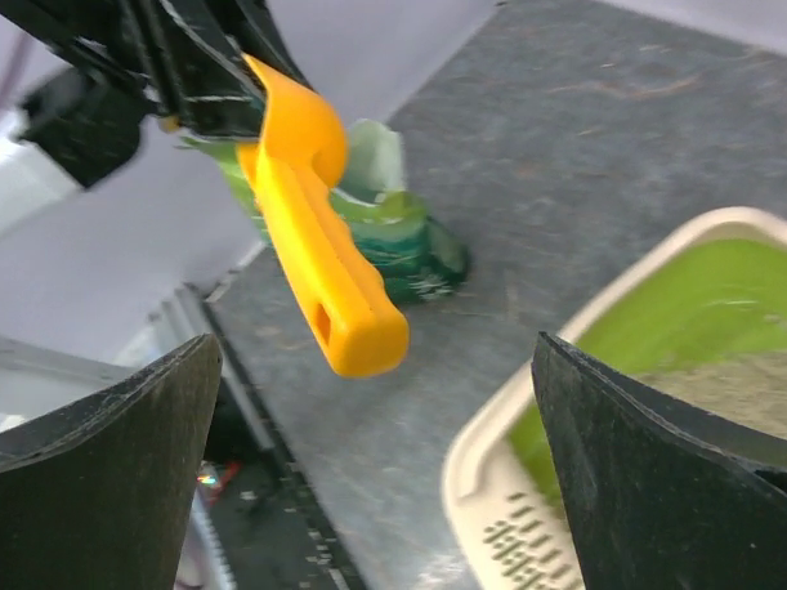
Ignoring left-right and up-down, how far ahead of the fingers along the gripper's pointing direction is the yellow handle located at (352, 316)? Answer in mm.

11

